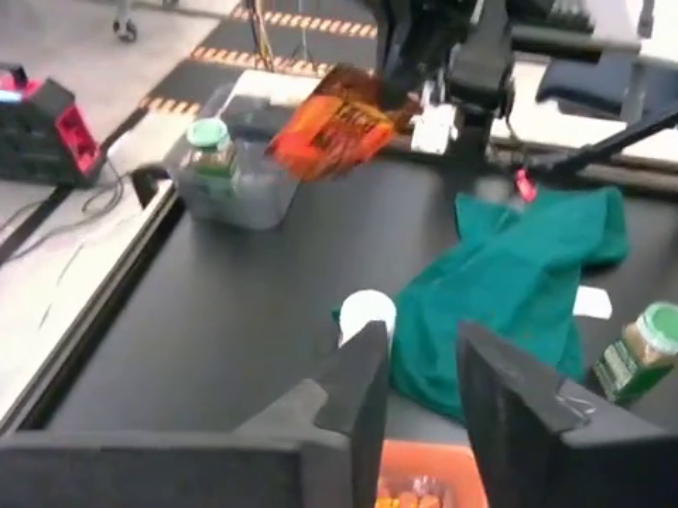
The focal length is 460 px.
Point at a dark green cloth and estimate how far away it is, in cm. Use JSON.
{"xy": [500, 281], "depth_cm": 47.6}
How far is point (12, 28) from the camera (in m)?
2.70
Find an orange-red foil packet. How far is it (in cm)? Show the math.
Position in the image: (338, 131)
Endpoints: (298, 176), (379, 86)
Size in the image = √((379 − 298)² + (176 − 86)²) = 121 px
Real size ≈ 8.5 cm
Distance = focal length × real size / size in the image = 460 × 8.5 / 121 = 32.3 cm
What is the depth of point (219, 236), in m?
0.57
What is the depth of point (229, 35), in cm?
277.0
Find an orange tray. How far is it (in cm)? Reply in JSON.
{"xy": [441, 463], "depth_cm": 35.4}
